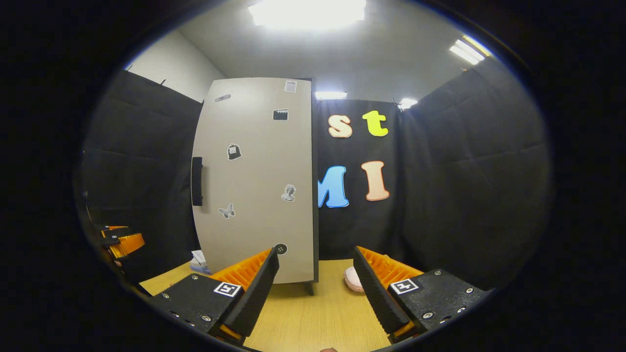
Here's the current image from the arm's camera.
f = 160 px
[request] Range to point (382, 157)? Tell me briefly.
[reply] Point (382, 157) has a depth from the camera of 1023 mm.
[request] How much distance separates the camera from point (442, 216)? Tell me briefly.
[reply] The range from the camera to point (442, 216) is 599 mm.
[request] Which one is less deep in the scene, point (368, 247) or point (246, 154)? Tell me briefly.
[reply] Measured from the camera, the closer of point (368, 247) and point (246, 154) is point (246, 154).
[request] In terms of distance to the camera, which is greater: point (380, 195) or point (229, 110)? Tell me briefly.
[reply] Out of point (380, 195) and point (229, 110), the one further from the camera is point (380, 195).
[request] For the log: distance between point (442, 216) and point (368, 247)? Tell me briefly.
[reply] The 3D distance between point (442, 216) and point (368, 247) comes to 522 mm.
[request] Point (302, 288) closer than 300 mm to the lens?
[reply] nope
